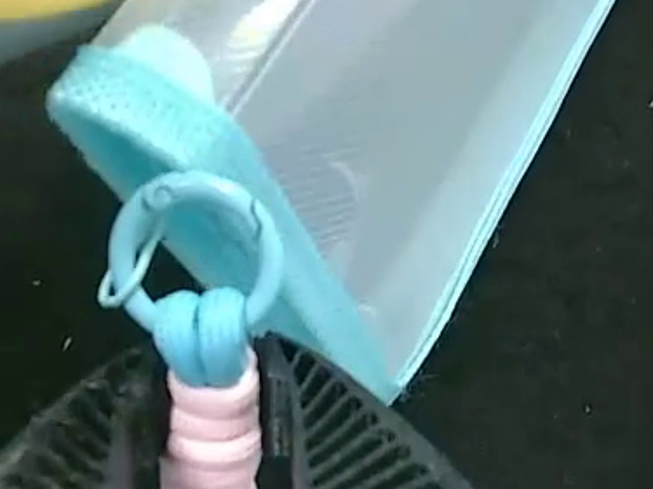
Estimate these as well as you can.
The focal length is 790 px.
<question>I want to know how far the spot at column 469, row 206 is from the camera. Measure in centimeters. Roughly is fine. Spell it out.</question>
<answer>twenty-three centimetres</answer>
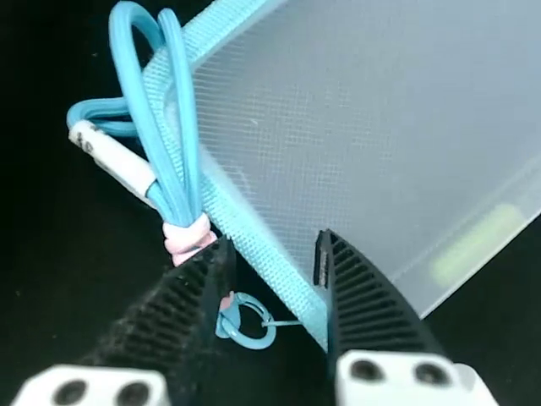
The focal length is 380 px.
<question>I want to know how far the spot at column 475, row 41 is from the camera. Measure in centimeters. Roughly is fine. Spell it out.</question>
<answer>sixteen centimetres</answer>
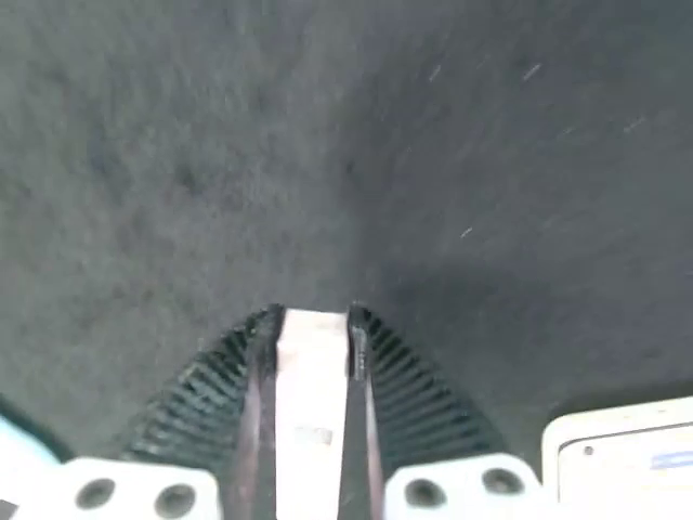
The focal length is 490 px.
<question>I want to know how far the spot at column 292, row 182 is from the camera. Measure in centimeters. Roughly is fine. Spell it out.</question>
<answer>fourteen centimetres</answer>
